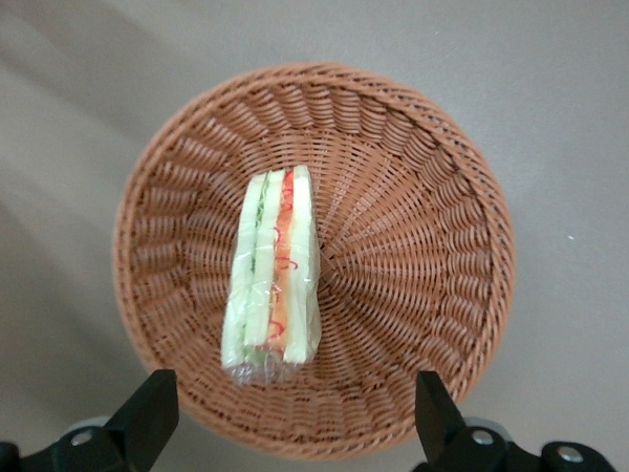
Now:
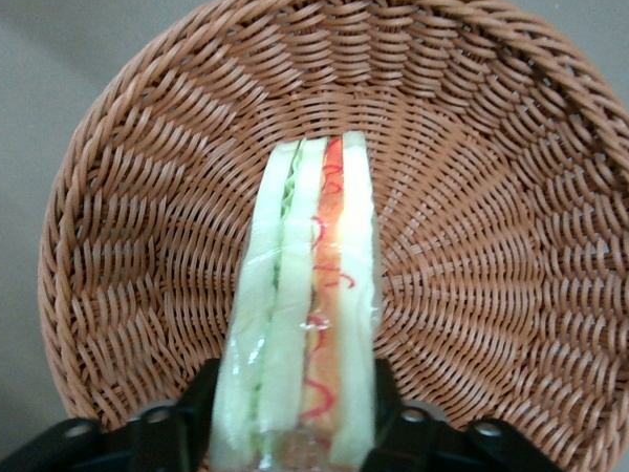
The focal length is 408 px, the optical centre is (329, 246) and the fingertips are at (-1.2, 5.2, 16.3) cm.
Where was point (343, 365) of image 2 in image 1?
[289, 312]
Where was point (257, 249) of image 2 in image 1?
[241, 249]
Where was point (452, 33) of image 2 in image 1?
[356, 98]
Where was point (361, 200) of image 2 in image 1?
[303, 214]
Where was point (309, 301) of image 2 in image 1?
[272, 278]
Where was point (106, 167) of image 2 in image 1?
[147, 201]
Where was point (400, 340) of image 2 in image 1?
[347, 300]
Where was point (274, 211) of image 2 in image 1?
[251, 224]
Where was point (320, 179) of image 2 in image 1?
[279, 201]
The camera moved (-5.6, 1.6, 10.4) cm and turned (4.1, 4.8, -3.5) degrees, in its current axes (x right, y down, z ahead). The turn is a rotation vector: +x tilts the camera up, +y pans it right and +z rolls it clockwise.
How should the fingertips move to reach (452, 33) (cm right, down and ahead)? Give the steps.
Same point in image 1: (356, 98)
Lens distortion: small
With the camera's turn undone = (356, 98) rotated by (-4.1, -4.8, 3.5) degrees = (329, 131)
Parallax in x = 329 − 452 = -123 px
Pixels from centre = 329 − 329 = 0 px
Depth = (focal length × move right − pixels from centre × move ahead) / parallax = (408 × (-5.6) − 0 × 10.4) / (-123) = (-2284.8 − 0) / (-123) = -2284.8 / (-123) = 18.6 cm
Right of the camera = (x − centre x) × depth / focal length = (452 − 329) × 18.6 / 408 = 5.6 cm
Down from the camera = (y − centre y) × depth / focal length = (33 − 246) × 18.6 / 408 = -9.7 cm
From the fingertips = (right, down, depth) − fingertips = (5.6, -9.7, 18.6) − (-1.2, 5.2, 16.3) = (6.8, -14.9, 2.3) cm
Between the fingers? no
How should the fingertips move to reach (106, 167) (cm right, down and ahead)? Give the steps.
Same point in image 1: (147, 201)
Lens distortion: small
With the camera's turn undone = (147, 201) rotated by (-4.1, -4.8, 3.5) degrees = (108, 217)
Parallax in y = 217 − 167 = 50 px
Pixels from centre = 217 − 246 = -29 px
Depth = (focal length × move down − pixels from centre × move ahead) / parallax = (408 × 1.6 − (-29) × 10.4) / 50 = (652.8 − (-301.6)) / 50 = 954.4 / 50 = 19.1 cm
Right of the camera ≈ -10.6 cm
Down from the camera ≈ -3.8 cm
From the fingertips = (right, down, depth) − fingertips = (-10.6, -3.8, 19.1) − (-1.2, 5.2, 16.3) = (-9.4, -9.0, 2.8) cm
Between the fingers? no
